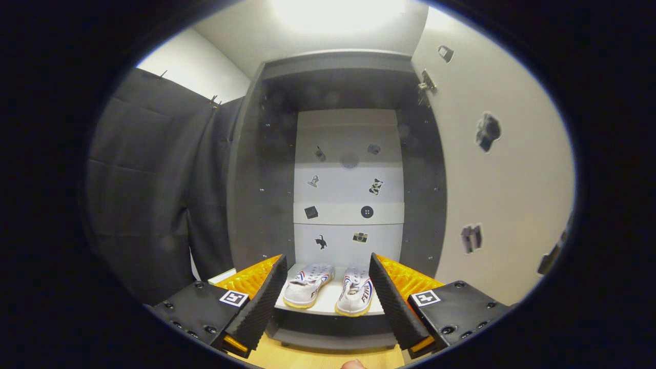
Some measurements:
Question: Which one is less deep in the scene, the bottom shelf at (328,302) or pixel (388,219)? Tell me briefly.
Answer: The bottom shelf at (328,302), I think.

Question: Let me know the depth of the white back panel at (348,179). (Unit: mm) Roughly is fine. Tell me briefly.
Answer: Roughly 518 mm.

Question: Guess how far the dark grey shoe cabinet at (256,169) is from the lens. (Unit: mm) Roughly is fine. Tell me briefly.
Answer: Depth: 311 mm.

Question: Figure out whether pixel (208,170) or pixel (352,165) is nearer the camera. Tell me briefly.
Answer: Pixel (352,165) is nearer.

Question: Ranking pixel (311,179) and pixel (210,235) by distance from the camera, which comes out farther? Tell me briefly.
Answer: Looks like pixel (210,235).

Question: Report the depth value at pixel (323,191). (Unit: mm) Roughly is fine. Tell me briefly.
Answer: It's 521 mm away.

